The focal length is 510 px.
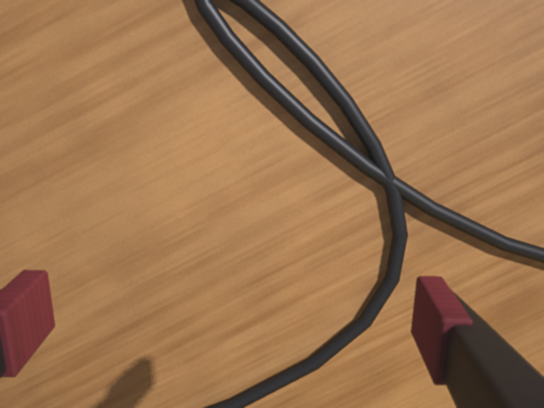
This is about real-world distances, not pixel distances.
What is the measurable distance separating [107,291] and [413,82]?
0.509 feet

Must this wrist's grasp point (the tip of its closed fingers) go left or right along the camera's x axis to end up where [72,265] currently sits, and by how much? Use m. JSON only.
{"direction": "left", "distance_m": 0.075}

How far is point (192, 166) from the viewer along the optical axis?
20.7 centimetres

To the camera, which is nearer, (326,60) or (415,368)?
(326,60)

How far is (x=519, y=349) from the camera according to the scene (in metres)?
0.241

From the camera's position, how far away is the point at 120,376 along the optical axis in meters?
0.230

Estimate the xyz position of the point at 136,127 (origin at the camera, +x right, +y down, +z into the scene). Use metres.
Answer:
(-0.054, -0.030, 0.201)

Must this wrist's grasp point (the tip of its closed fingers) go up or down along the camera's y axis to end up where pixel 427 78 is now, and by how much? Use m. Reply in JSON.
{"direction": "up", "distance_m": 0.072}

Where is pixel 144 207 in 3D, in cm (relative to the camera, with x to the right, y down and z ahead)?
(-5.3, 0.2, 21.0)

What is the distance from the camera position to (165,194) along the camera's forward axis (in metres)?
0.209

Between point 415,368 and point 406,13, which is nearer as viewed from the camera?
point 406,13

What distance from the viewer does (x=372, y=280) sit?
0.742 ft

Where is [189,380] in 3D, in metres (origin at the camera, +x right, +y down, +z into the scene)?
(-0.038, 0.081, 0.233)

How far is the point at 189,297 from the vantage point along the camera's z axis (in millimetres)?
222

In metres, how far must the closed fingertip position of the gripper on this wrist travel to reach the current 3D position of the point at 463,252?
0.149

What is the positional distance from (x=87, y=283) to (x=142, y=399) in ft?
0.203

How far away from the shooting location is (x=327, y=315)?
229 millimetres

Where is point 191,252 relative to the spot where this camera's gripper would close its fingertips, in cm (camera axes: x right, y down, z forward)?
(-2.6, 0.0, 10.6)

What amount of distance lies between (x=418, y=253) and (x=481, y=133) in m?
0.057

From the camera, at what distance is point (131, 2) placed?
189 millimetres

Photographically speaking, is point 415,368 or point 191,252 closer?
point 191,252

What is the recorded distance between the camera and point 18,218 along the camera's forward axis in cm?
20.7

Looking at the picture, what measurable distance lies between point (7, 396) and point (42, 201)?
94mm

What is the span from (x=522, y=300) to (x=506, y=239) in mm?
36

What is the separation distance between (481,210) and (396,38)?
0.083 m
